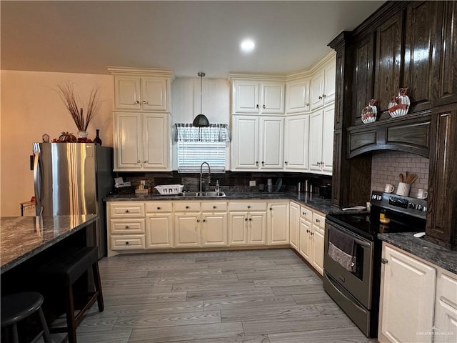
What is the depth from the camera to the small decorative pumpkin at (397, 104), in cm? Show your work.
Opposite edges: (400, 88), (400, 116)
Physical span across the view ≈ 23.4 cm
Apparent span = 116 - 88 = 28 px
Focal length ≈ 240 px
Depth = focal length * physical span / apparent span = 240 * 23.4 / 28 = 200.6 cm
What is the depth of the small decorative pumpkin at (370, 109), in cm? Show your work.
Opposite edges: (370, 99), (370, 123)
Physical span across the view ≈ 23.3 cm
Apparent span = 123 - 99 = 24 px
Depth = focal length * physical span / apparent span = 240 * 23.3 / 24 = 233.0 cm
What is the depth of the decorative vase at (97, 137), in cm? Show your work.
Opposite edges: (98, 129), (95, 144)
Physical span across the view ≈ 24.1 cm
Apparent span = sqrt((98 - 95)^2 + (144 - 129)^2) = 15 px
Depth = focal length * physical span / apparent span = 240 * 24.1 / 15 = 385.6 cm
